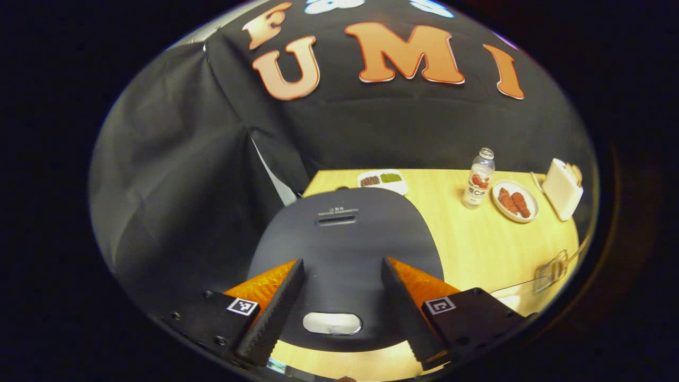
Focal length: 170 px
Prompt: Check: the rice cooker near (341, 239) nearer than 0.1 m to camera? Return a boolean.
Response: False

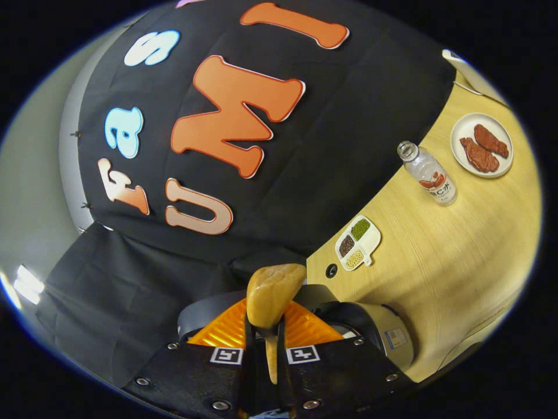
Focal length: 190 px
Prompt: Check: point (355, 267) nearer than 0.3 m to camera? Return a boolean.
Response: False

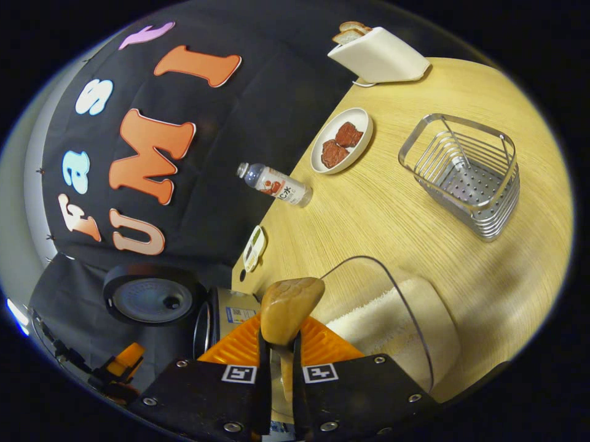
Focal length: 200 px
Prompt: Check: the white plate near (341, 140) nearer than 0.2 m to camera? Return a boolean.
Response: False

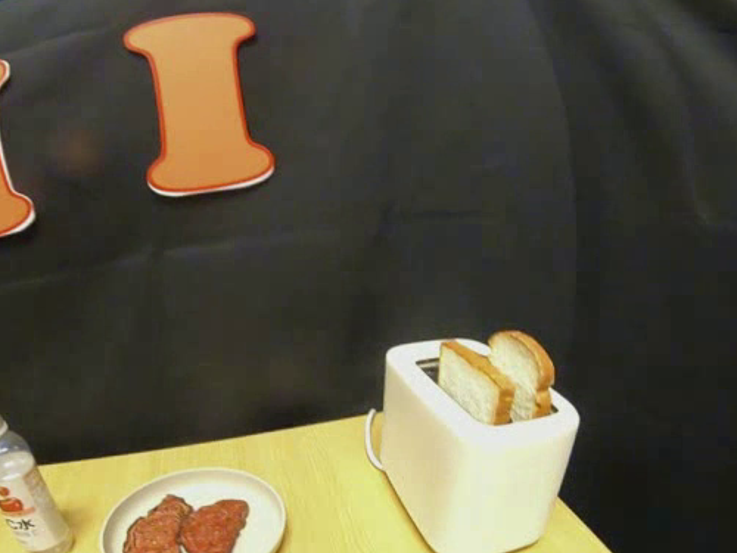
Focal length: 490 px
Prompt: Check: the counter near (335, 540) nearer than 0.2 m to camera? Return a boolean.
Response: False

